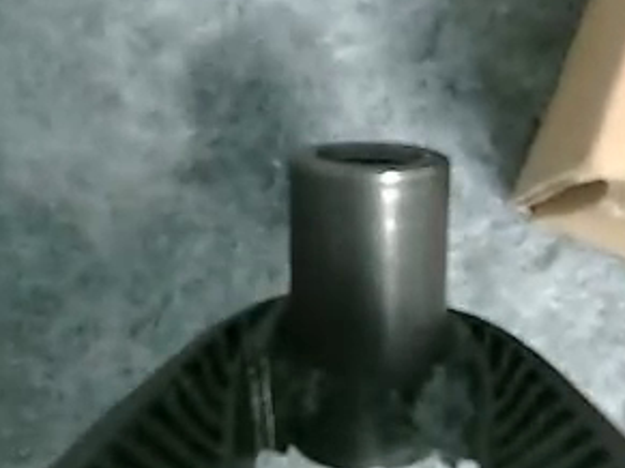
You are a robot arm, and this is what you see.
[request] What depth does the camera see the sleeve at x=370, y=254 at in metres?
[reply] 0.100
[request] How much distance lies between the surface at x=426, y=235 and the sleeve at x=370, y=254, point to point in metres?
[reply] 0.006
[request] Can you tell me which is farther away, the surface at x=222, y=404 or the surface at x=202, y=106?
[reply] surface at x=202, y=106
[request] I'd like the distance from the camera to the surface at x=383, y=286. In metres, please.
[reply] 0.101
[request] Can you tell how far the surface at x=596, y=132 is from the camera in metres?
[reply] 0.101
